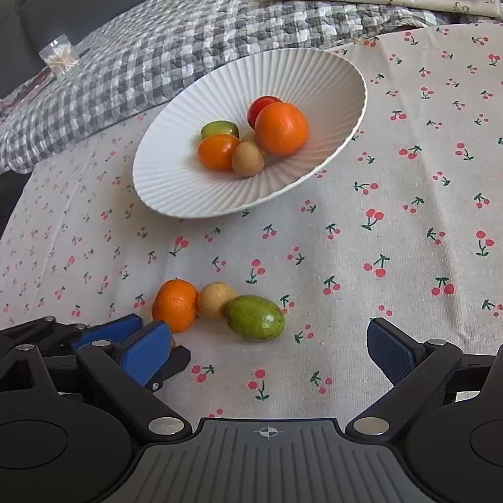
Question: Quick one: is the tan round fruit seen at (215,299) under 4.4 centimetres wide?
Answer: yes

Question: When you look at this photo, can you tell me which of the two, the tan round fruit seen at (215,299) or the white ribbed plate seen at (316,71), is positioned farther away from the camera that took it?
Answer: white ribbed plate

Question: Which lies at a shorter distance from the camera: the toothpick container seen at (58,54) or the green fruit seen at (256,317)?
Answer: green fruit

